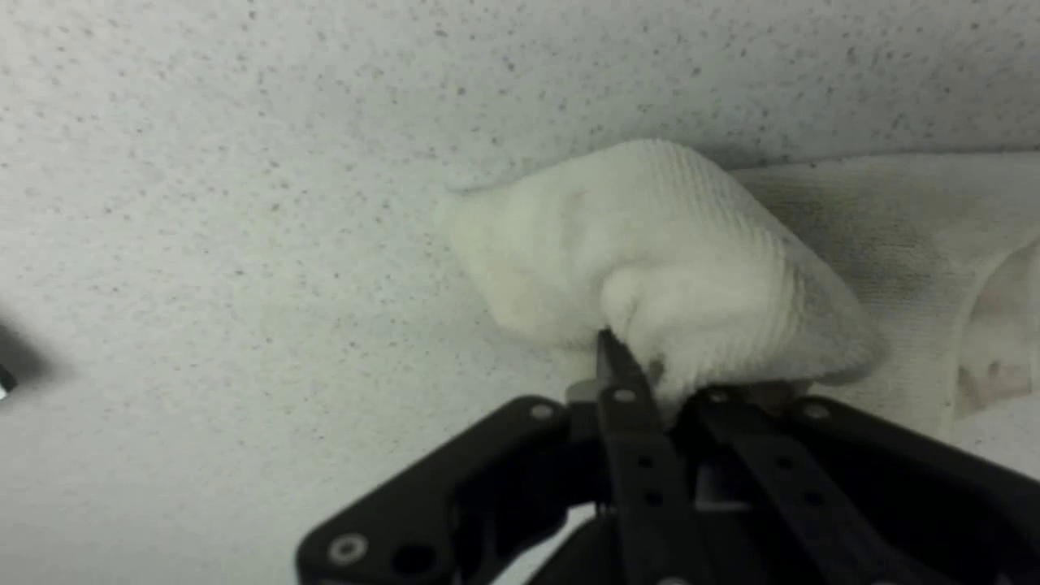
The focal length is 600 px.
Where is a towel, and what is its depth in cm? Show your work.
Pixel: (626, 242)
Edge pixels: (631, 351), (723, 171)
Span in pixels = √((723 - 631)² + (351 - 171)²) = 202 px
Actual span ≈ 5.0 cm
Distance from the camera = focal length · actual span / span in pixels = 600 · 5.0 / 202 = 14.9 cm
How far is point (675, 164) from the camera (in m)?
0.15
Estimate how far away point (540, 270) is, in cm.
16.6
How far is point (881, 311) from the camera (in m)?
0.18
